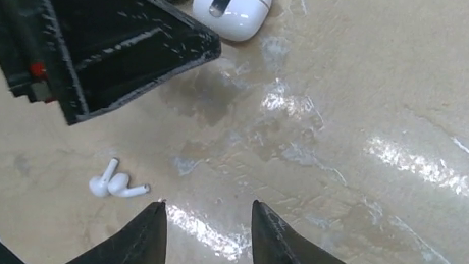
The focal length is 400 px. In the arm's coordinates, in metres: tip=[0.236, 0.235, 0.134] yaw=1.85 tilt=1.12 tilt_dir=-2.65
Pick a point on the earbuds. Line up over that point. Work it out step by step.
Earbuds: at (116, 182)
Spot straight below the gripper: (284, 223)
Gap right in the picture: about -0.121 m
Gap up in the picture: about 0.032 m
Picture right, in the arm's axes = (cos(yaw), sin(yaw)) = (cos(1.85), sin(1.85)) = (-0.276, 0.961)
Picture up, in the arm's axes = (-sin(yaw), cos(yaw)) = (-0.961, -0.276)
Move = gap right * picture right + gap up * picture up = -0.121 * (-0.276, 0.961) + 0.032 * (-0.961, -0.276) = (0.003, -0.125) m
Goal = tip + move = (0.236, 0.235) + (0.003, -0.125) = (0.239, 0.110) m
Length of the move = sqrt(0.003^2 + (-0.125)^2) = 0.125 m
Lined up already (within 0.02 m)? 0.125 >= 0.02, so no
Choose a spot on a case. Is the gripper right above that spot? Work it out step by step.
Case: at (230, 3)
Spot straight below the gripper: (284, 223)
Gap right in the picture: about -0.022 m
Gap up in the picture: about 0.144 m
Picture right, in the arm's axes = (cos(yaw), sin(yaw)) = (cos(1.85), sin(1.85)) = (-0.276, 0.961)
Picture up, in the arm's axes = (-sin(yaw), cos(yaw)) = (-0.961, -0.276)
Move = gap right * picture right + gap up * picture up = -0.022 * (-0.276, 0.961) + 0.144 * (-0.961, -0.276) = (-0.132, -0.061) m
Goal = tip + move = (0.236, 0.235) + (-0.132, -0.061) = (0.104, 0.174) m
Length of the move = sqrt((-0.132)^2 + (-0.061)^2) = 0.145 m
Lined up (within 0.02 m)? 0.145 >= 0.02, so no
